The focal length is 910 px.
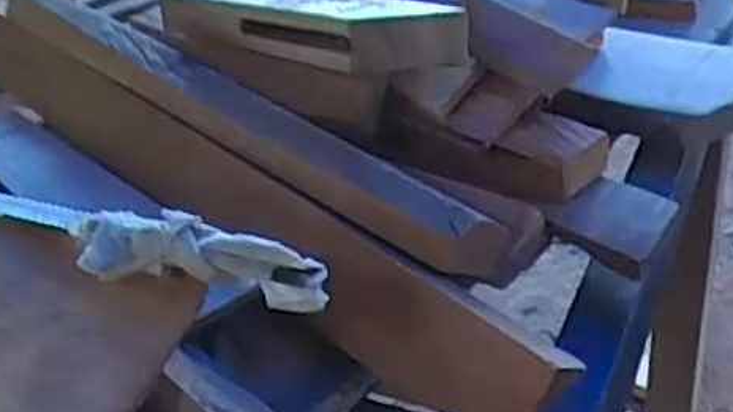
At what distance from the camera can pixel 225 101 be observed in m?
0.582

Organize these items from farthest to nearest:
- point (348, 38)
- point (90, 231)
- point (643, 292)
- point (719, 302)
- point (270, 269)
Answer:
point (719, 302) → point (348, 38) → point (643, 292) → point (90, 231) → point (270, 269)

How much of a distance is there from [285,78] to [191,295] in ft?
0.769

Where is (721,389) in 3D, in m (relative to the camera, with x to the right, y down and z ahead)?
(0.512, 0.265, 1.344)

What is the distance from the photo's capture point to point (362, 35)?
539mm

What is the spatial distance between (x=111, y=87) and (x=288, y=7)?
0.140 m

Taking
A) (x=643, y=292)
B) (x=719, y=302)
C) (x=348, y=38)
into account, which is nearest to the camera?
(x=643, y=292)

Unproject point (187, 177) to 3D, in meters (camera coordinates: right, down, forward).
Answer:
(-0.110, -0.017, 0.558)

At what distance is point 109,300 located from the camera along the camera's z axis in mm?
420

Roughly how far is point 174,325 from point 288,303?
0.052 meters

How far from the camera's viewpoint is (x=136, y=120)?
23.62 inches

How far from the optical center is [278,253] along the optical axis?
394 millimetres

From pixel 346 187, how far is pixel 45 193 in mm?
218

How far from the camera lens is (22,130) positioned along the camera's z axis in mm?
667

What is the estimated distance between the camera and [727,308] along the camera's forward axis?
149.2 centimetres

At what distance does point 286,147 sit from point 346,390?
155 millimetres

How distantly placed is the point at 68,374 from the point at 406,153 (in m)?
0.259

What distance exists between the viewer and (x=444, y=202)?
1.581 ft

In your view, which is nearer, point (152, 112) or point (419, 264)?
point (419, 264)

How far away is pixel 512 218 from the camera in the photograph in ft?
1.664

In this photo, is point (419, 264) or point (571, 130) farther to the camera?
point (571, 130)

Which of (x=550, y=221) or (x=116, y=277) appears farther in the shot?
(x=550, y=221)

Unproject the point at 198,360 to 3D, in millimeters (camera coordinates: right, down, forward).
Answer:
(-82, 75, 442)
